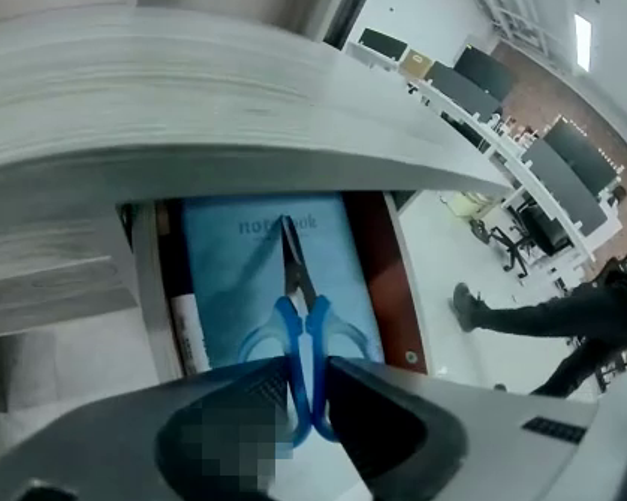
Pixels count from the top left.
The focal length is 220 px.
Which one is farther, camera-wise: point column 406, row 69 or the drawer at column 407, row 298? Point column 406, row 69
Any notebook in view? Yes
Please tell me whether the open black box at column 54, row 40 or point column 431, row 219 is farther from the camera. Not in the image
